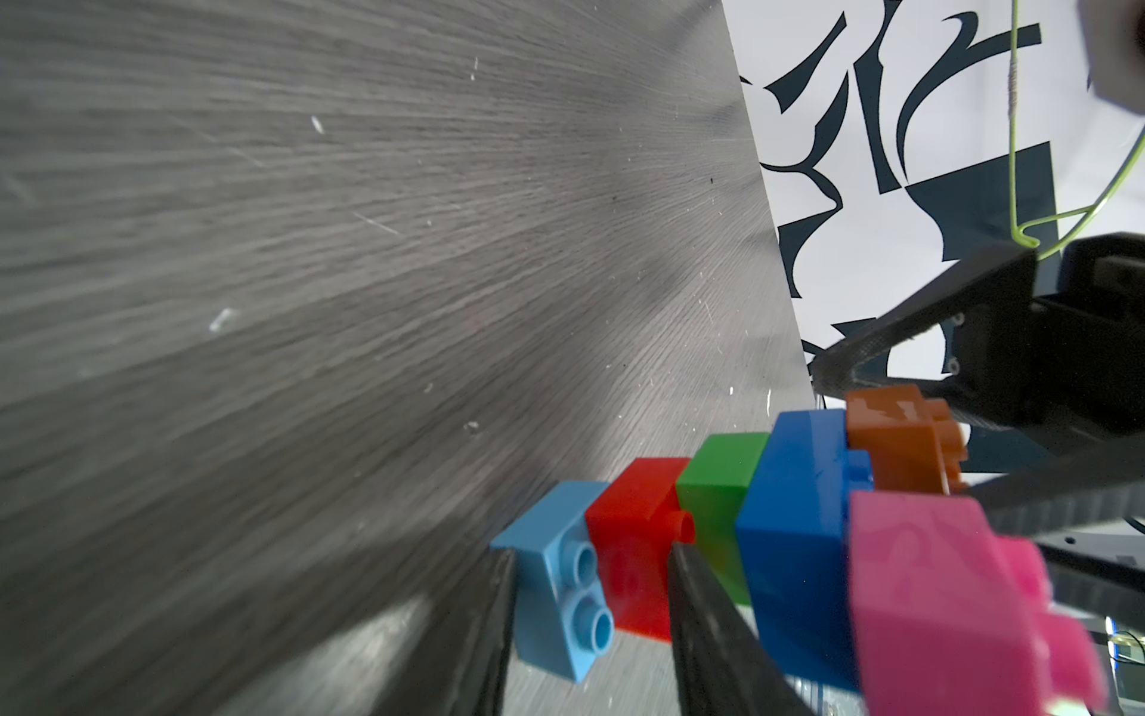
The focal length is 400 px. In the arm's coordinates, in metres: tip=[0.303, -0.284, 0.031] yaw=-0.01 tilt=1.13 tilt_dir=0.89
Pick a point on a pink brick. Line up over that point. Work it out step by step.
Pink brick: pixel (964, 647)
Spot straight below the gripper: (578, 574)
Offset right in the image ≈ -0.013 m (measured in the arm's xy plane; from this camera angle, the point appears right of the landing spot)
Offset up in the image ≈ 0.001 m
Image right, in the arm's axes = (cos(yaw), sin(yaw)) = (cos(-0.01), sin(-0.01)) = (1.000, -0.010)
Image up, in the arm's axes = (-sin(yaw), cos(yaw)) = (0.010, 1.000)
Move = offset right * image right + offset up * image up = -0.013 * (1.000, -0.010) + 0.001 * (0.010, 1.000) = (-0.013, 0.001) m
Target = tip + move = (0.303, -0.284) + (-0.013, 0.001) = (0.290, -0.283) m
Distance to move = sqrt((-0.013)^2 + 0.001^2) = 0.013 m
Lined up before moving (within 0.02 m)? 0.013 < 0.02, so yes
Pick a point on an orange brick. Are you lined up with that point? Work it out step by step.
Orange brick: pixel (900, 426)
Spot straight below the gripper: (578, 574)
Offset right in the image ≈ 0.042 m
Offset up in the image ≈ 0.031 m
Image right, in the arm's axes = (cos(yaw), sin(yaw)) = (cos(-0.01), sin(-0.01)) = (1.000, -0.010)
Image up, in the arm's axes = (-sin(yaw), cos(yaw)) = (0.010, 1.000)
Move = offset right * image right + offset up * image up = 0.042 * (1.000, -0.010) + 0.031 * (0.010, 1.000) = (0.042, 0.031) m
Target = tip + move = (0.303, -0.284) + (0.042, 0.031) = (0.345, -0.253) m
Distance to move = sqrt(0.042^2 + 0.031^2) = 0.052 m
Lined up (within 0.02 m)? 0.052 >= 0.02, so no
